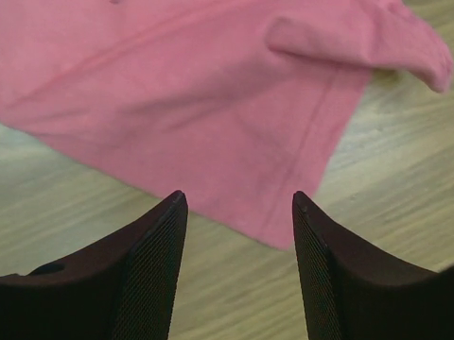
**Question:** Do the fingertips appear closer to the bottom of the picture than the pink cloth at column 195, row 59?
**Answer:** Yes

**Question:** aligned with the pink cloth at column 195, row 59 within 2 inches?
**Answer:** Yes

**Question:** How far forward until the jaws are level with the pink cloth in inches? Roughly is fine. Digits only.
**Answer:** 4

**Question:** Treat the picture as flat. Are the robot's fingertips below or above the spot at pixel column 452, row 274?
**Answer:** Above

